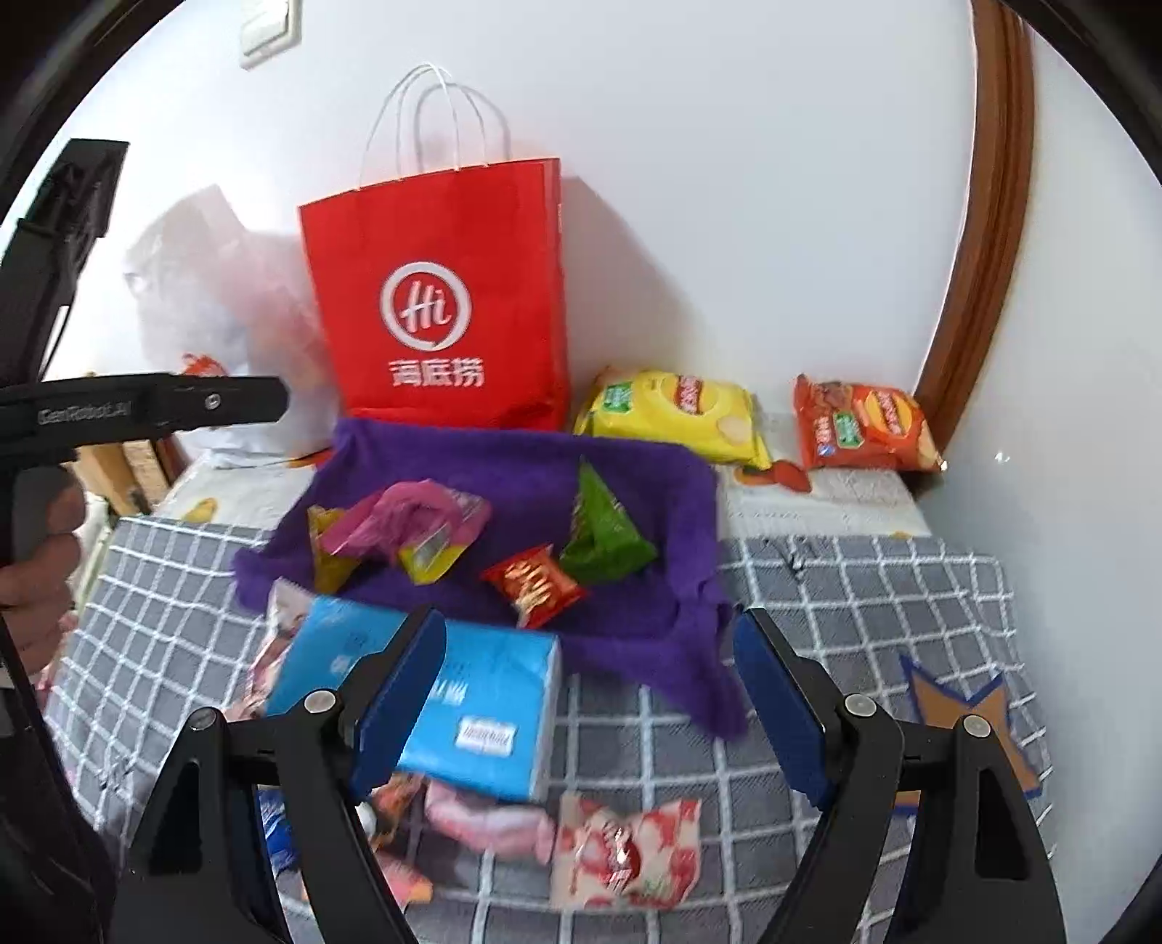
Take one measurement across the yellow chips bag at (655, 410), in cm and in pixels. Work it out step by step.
True span: about 16.8 cm
Endpoints: (590, 397), (756, 430)
Span in the image = sqrt((756 - 590)^2 + (430 - 397)^2) = 169 px
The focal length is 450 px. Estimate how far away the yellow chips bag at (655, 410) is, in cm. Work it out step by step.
Distance = focal length * true span / span in the image = 450 * 16.8 / 169 = 44.7 cm
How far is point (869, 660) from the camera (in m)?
0.260
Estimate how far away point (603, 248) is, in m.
0.397
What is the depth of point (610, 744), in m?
0.233
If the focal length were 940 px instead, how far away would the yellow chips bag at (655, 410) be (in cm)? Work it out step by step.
Distance = focal length * true span / span in the image = 940 * 16.8 / 169 = 93.4 cm
